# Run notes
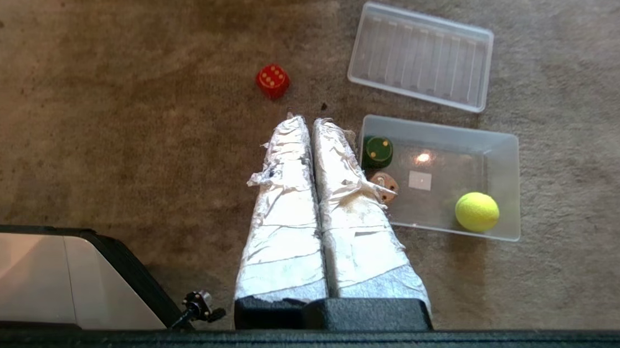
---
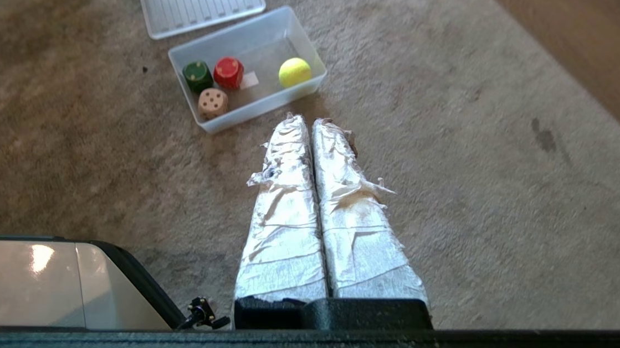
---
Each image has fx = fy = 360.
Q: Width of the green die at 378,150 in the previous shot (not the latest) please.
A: 54 mm
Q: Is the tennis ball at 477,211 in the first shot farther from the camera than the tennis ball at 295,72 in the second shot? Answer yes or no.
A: no
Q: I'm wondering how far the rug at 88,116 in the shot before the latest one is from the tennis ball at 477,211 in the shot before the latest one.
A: 732 mm
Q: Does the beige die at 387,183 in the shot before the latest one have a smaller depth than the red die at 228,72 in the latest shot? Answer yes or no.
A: yes
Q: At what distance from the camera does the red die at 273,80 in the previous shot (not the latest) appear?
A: 663 mm
